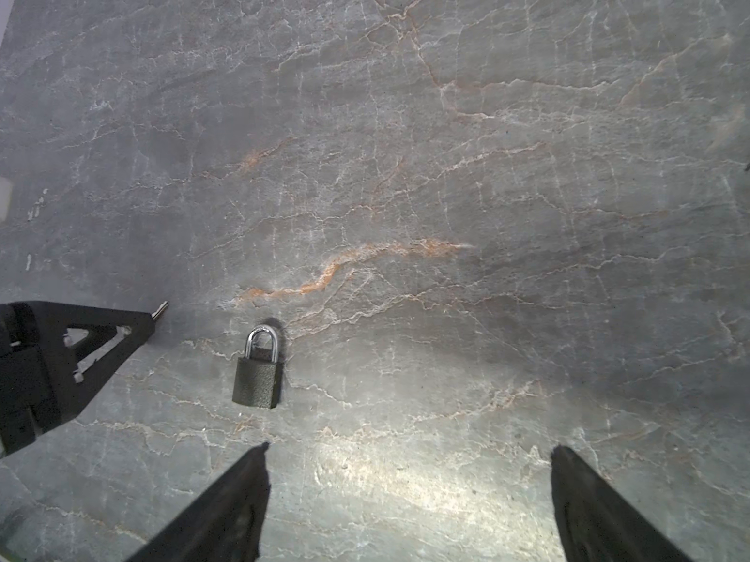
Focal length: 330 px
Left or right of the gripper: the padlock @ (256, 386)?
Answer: I'm going with left.
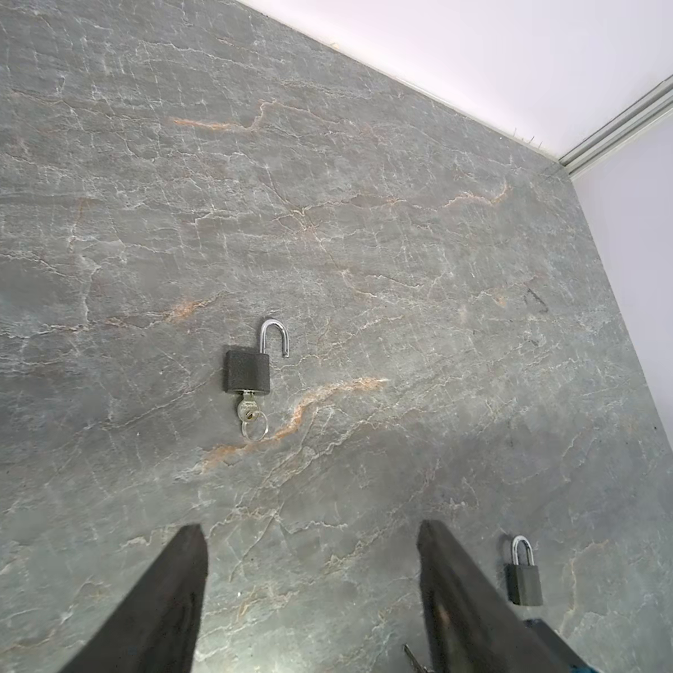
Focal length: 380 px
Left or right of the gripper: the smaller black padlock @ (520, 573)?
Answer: I'm going with right.
